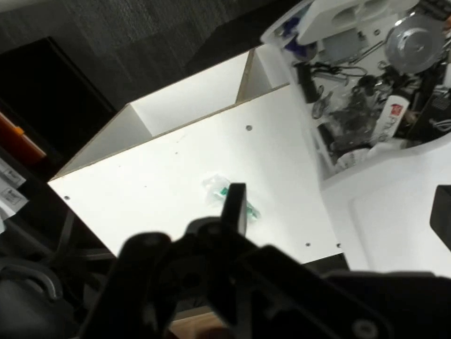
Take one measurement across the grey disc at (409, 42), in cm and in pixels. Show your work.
Physical size ~ 4.4 cm
Endpoints: (388, 35), (441, 53)
Apparent size = sqrt((441 - 388)**2 + (53 - 35)**2) = 56 px
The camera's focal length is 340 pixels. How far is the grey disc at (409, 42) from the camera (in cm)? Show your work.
Distance = focal length * physical size / apparent size = 340 * 4.4 / 56 = 26.7 cm
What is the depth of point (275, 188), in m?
0.492
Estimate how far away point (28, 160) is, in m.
0.933
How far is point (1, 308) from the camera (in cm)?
100.1
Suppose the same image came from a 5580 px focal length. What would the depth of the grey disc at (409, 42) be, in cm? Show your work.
Distance = focal length * physical size / apparent size = 5580 * 4.4 / 56 = 438.4 cm
